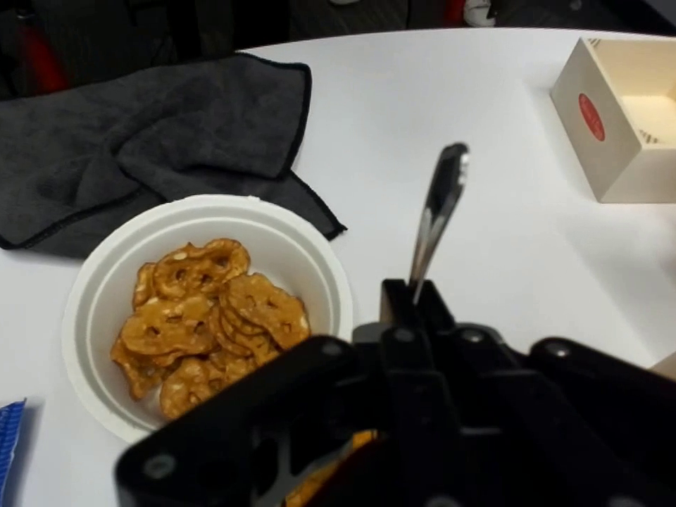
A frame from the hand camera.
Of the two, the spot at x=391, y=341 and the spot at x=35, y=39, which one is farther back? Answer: spot at x=35, y=39
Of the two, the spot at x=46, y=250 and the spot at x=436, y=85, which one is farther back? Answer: spot at x=436, y=85
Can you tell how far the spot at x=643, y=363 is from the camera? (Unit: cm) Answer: 35.0
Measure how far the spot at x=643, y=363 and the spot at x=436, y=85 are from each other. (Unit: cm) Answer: 28.7
